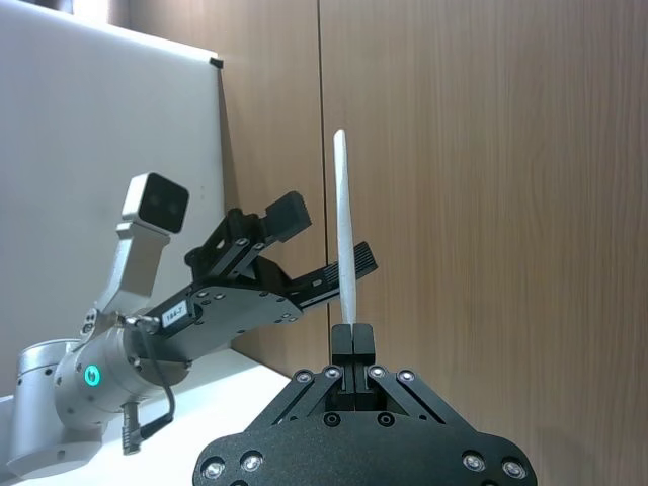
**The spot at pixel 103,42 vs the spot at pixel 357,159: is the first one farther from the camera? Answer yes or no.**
Yes

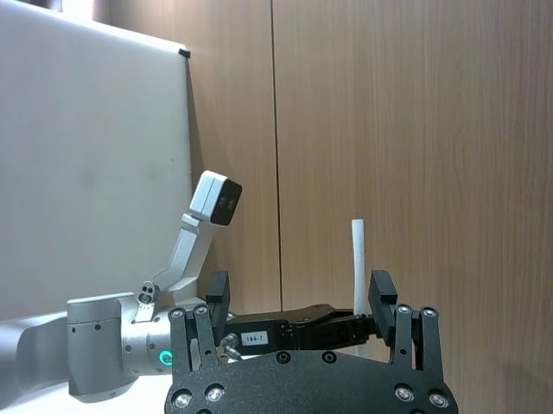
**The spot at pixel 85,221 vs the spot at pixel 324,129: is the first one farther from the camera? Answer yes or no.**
Yes

